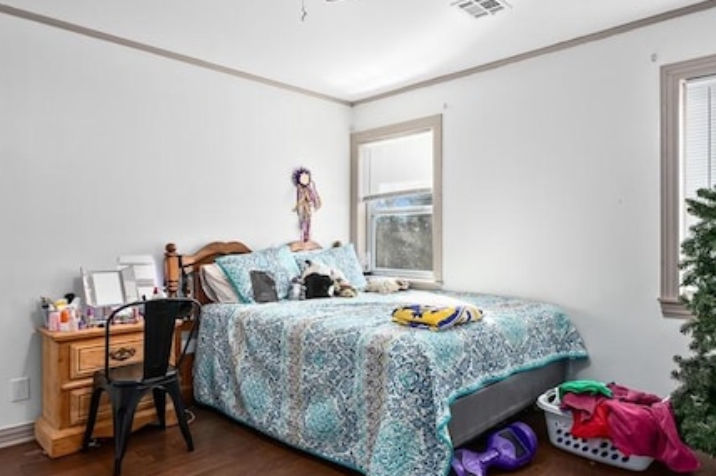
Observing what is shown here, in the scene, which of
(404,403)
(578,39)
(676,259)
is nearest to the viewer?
(404,403)

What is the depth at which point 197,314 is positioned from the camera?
12.3ft

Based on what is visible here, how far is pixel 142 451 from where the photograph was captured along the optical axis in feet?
9.62

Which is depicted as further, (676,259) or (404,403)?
(676,259)

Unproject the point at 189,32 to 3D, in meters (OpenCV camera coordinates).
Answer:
(-1.11, -1.39, 3.48)

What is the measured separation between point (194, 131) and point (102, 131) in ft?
2.10

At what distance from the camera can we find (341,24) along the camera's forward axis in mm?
3253

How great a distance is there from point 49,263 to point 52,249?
9 cm

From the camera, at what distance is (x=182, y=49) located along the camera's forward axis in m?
3.78

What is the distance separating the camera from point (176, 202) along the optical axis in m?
3.91

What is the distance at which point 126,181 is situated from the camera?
3673 millimetres

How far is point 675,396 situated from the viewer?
220 centimetres

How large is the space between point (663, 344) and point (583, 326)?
51cm

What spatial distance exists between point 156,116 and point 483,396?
119 inches

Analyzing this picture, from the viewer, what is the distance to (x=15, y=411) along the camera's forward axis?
10.5 feet

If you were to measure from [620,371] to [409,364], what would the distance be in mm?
1697

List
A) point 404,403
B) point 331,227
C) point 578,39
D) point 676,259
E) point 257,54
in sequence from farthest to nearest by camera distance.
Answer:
point 331,227 > point 257,54 > point 578,39 > point 676,259 > point 404,403

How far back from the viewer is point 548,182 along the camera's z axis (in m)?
3.43

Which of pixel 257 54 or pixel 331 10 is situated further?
pixel 257 54

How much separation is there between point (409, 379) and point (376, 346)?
0.80 ft

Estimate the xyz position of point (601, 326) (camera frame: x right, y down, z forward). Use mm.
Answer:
(1639, 593, 3093)

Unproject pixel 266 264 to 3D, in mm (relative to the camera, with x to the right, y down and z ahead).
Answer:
(-682, 207, 3868)

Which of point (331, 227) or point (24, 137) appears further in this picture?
point (331, 227)
